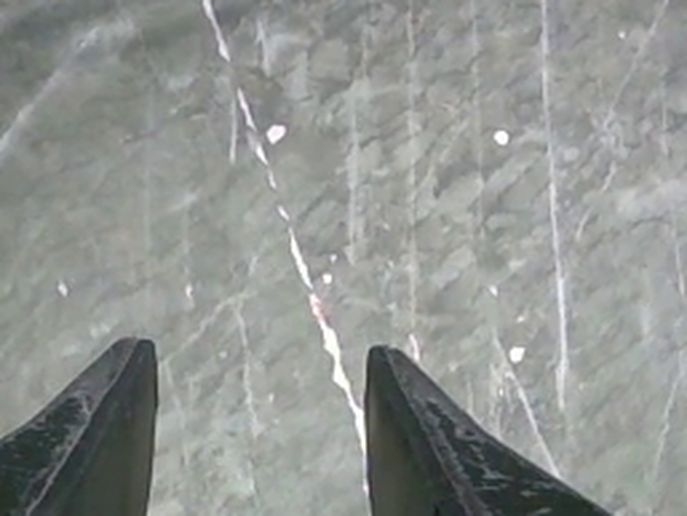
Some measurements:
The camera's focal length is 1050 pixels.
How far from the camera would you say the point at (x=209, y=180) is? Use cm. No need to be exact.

I'd say 39 cm.

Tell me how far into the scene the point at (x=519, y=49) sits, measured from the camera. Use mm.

481 mm or so.

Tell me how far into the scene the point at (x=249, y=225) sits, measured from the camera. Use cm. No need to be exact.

The depth is 40 cm.

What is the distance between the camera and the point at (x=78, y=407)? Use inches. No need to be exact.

It's 5 in away.

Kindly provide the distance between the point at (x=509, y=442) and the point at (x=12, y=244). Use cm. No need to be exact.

Close to 22 cm.

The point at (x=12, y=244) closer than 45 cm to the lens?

Yes

